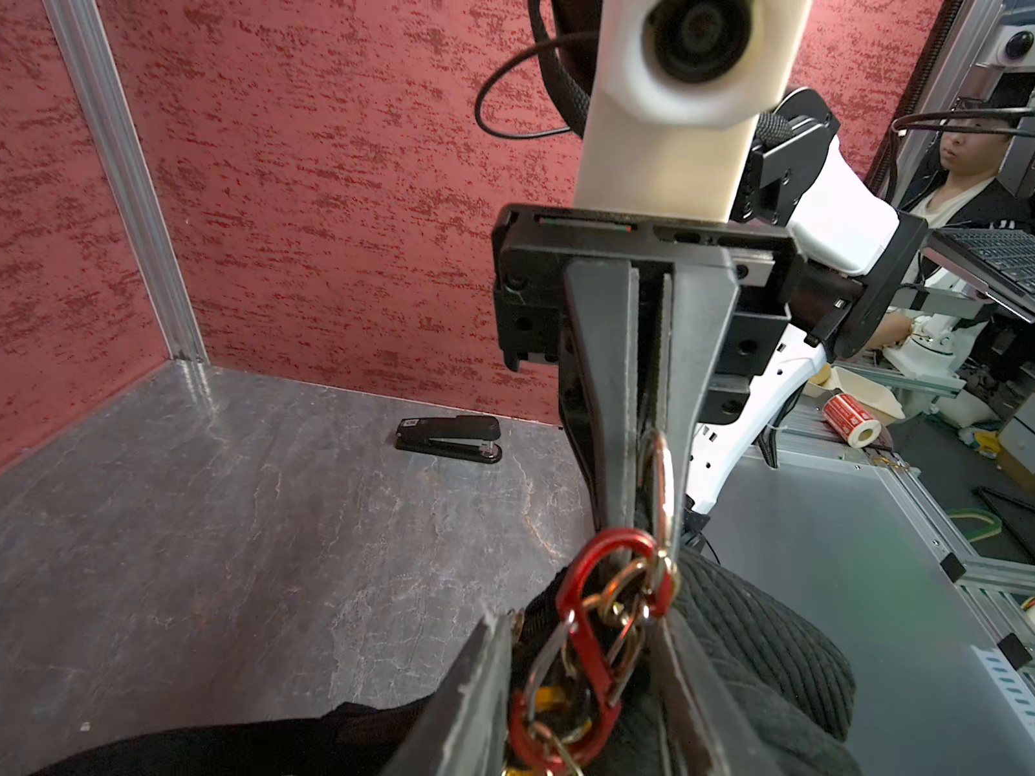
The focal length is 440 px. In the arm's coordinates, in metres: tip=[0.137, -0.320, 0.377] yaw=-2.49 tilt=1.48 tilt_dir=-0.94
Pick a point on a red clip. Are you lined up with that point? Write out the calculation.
Red clip: pixel (616, 540)
Where the gripper would land if lowered straight down: (579, 632)
Gap right in the image ≈ 0.005 m
Gap up in the image ≈ 0.010 m
Image right, in the arm's axes = (cos(yaw), sin(yaw)) = (cos(-2.49), sin(-2.49)) = (-0.795, -0.606)
Image up, in the arm's axes = (-sin(yaw), cos(yaw)) = (0.606, -0.795)
Move = gap right × image right + gap up × image up = 0.005 × (-0.795, -0.606) + 0.010 × (0.606, -0.795) = (0.002, -0.011) m
Target = tip + move = (0.137, -0.320) + (0.002, -0.011) = (0.139, -0.331) m
Length of the move = √(0.002² + (-0.011)²) = 0.011 m
Lined up (within 0.02 m)? 0.011 < 0.02, so yes
